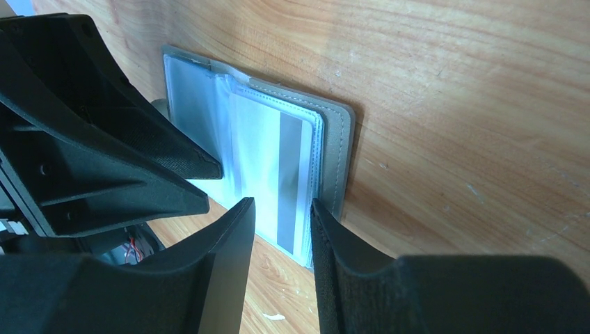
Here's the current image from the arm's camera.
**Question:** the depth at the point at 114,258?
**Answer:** 52.2cm

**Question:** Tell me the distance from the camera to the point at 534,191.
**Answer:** 8.7cm

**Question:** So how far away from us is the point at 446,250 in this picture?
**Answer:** 11.4cm

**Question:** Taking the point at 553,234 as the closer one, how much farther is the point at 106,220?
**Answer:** 7.8cm

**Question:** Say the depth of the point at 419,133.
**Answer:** 10.6cm

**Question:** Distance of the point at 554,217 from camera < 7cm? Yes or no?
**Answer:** no

